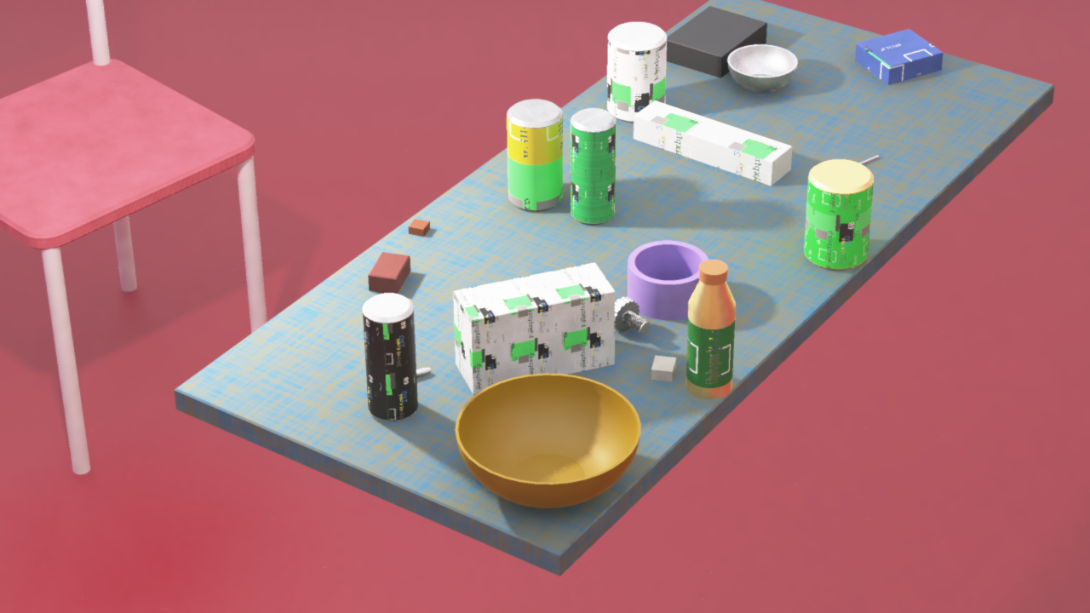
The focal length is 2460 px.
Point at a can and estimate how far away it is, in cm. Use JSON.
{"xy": [635, 68], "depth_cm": 308.2}
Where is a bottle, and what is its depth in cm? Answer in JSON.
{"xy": [710, 334], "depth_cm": 258.3}
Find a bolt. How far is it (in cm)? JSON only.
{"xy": [629, 317], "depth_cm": 271.9}
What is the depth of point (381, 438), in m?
2.576
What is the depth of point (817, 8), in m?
5.335
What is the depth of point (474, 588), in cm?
373.5
